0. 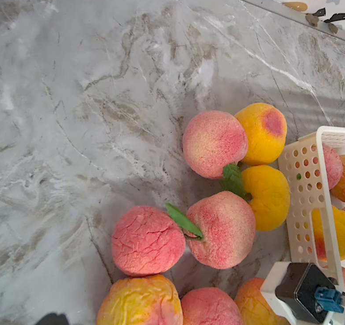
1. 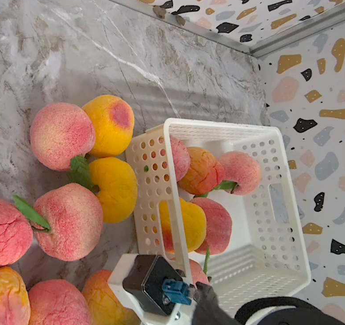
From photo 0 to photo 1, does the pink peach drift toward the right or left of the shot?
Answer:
Left
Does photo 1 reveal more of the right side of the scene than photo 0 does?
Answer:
Yes
